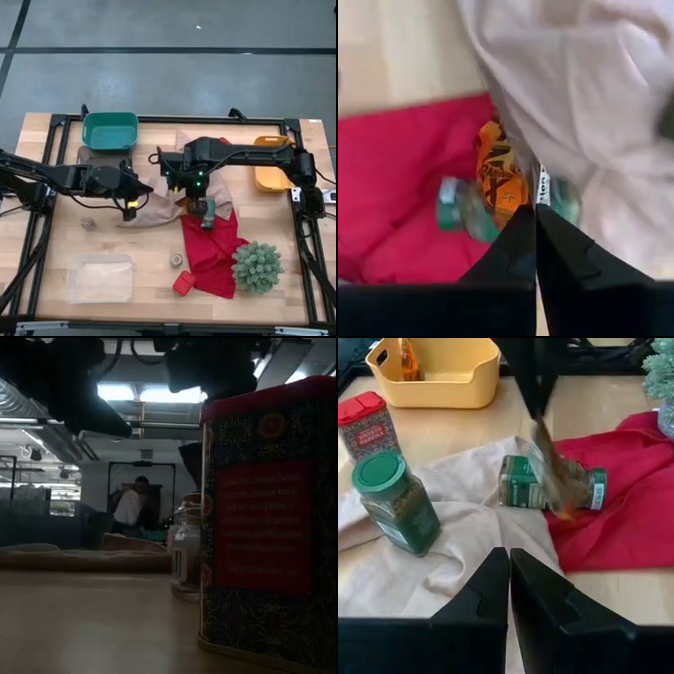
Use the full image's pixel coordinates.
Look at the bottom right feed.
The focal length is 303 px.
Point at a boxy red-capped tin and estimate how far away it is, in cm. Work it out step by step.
Location: (363, 426)
Opposite edges: (341, 436), (390, 419)
Span in pixels = √((390 - 341)² + (436 - 419)²) = 52 px
Physical span ≈ 6.5 cm
Depth = focal length × physical span / span in pixels = 303 × 6.5 / 52 = 37.9 cm
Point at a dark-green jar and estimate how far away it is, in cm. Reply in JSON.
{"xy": [522, 489], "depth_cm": 31.2}
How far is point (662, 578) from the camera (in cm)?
26.9
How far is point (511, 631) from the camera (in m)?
0.24
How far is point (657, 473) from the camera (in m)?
0.31
